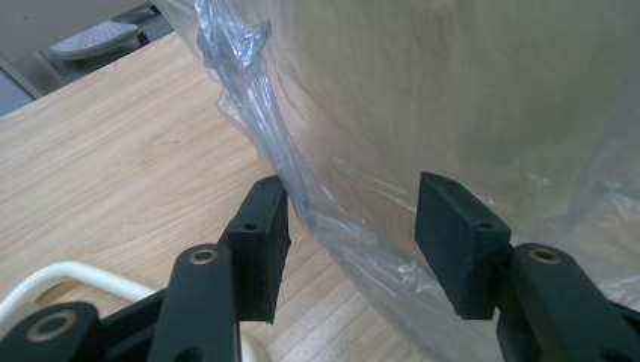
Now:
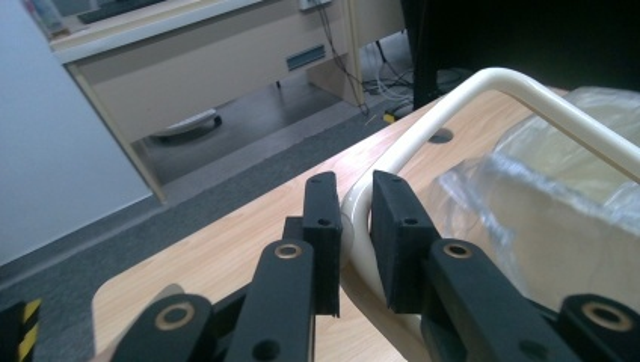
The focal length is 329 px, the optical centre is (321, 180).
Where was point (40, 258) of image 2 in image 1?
out of view
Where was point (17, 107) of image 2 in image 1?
out of view
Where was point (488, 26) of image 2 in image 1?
out of view
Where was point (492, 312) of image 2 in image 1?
on the gripper
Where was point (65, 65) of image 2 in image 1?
out of view
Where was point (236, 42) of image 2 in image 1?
out of view
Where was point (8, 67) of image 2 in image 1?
out of view
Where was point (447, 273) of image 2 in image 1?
on the gripper
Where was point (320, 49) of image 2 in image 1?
out of view
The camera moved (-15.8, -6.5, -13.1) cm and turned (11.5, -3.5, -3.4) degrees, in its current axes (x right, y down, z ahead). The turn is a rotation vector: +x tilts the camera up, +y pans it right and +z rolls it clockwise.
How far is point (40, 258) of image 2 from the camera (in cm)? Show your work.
Match in image 1: out of view, so can't triangulate
Estimated depth ≈ 130.5 cm
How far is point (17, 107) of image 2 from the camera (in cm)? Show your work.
Match in image 1: out of view, so can't triangulate
Estimated depth ≈ 105.2 cm
